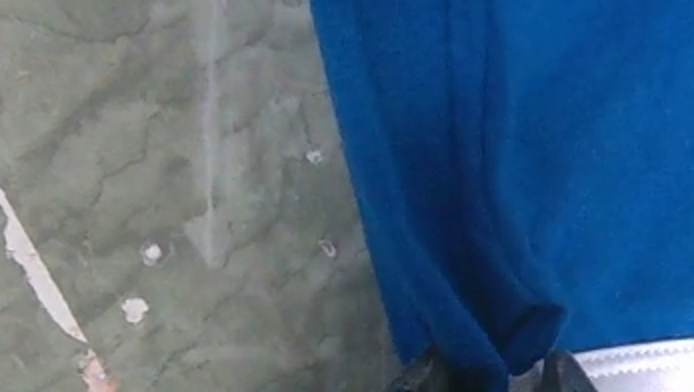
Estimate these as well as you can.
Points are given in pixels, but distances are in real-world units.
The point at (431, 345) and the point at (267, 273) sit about 1.1 in from each other.
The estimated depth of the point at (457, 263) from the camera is 5.8 in.
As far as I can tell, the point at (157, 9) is 5.3 in from the camera.
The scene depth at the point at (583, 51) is 6.0 in.
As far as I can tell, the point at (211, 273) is 5.6 in from the camera.
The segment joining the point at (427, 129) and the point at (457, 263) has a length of 0.9 in.
